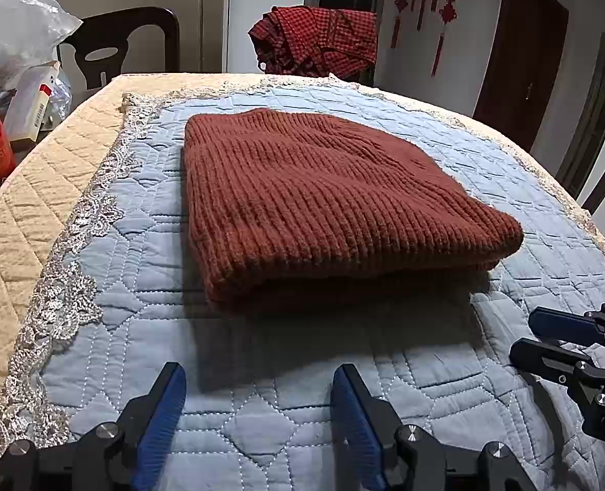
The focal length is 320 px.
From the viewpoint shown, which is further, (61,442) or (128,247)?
(128,247)

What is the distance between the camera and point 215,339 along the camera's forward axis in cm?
12.7

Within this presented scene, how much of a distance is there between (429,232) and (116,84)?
0.602 m

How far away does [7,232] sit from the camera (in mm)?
159

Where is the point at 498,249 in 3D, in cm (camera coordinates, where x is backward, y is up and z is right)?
(-14.7, 0.1, 10.6)

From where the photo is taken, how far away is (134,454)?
0.058 metres

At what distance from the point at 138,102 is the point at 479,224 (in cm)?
41.1

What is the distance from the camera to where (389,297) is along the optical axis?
163 millimetres

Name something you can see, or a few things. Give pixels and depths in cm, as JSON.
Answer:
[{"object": "red checked cloth", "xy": [314, 40], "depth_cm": 98.2}, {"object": "rust-brown ribbed knit garment", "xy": [323, 205], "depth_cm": 13.4}]

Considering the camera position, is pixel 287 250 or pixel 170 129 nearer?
pixel 287 250

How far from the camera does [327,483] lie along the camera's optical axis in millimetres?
89

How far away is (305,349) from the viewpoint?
5.17 inches

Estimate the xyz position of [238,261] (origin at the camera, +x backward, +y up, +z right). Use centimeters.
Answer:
(-11.1, -0.6, -2.3)

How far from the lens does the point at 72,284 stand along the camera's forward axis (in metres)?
0.130

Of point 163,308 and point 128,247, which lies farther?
point 128,247

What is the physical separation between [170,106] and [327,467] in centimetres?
40.5

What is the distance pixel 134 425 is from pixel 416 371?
0.390 feet

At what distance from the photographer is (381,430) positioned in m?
0.077
